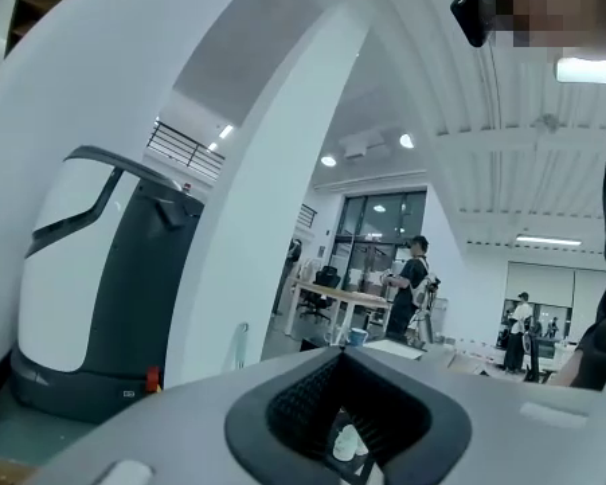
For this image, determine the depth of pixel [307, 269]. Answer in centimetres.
approximately 717.2 cm
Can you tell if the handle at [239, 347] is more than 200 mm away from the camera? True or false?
true
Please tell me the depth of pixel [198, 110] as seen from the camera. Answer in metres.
approximately 5.417 m
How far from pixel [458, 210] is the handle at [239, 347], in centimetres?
approximately 378.8 cm
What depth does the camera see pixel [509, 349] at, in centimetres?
approximately 249.2 cm
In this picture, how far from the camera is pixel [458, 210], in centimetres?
approximately 285.2 cm
